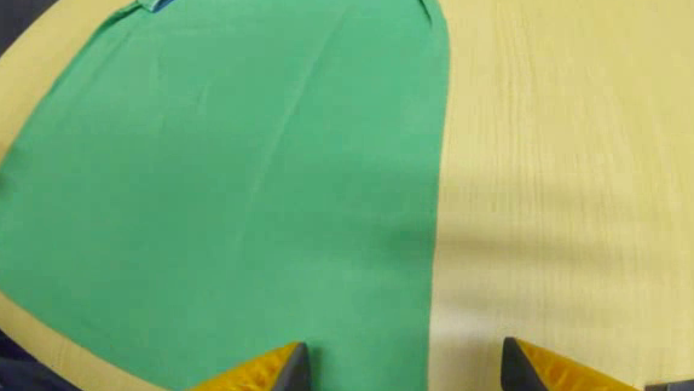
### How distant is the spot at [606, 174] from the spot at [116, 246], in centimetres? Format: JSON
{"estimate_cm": 29.1}

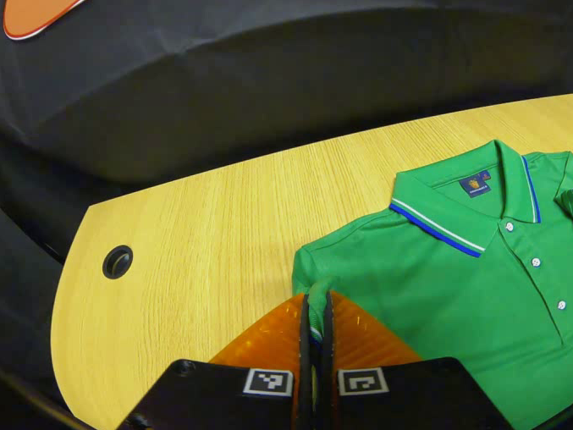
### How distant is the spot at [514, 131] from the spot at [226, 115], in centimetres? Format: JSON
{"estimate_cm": 38.7}

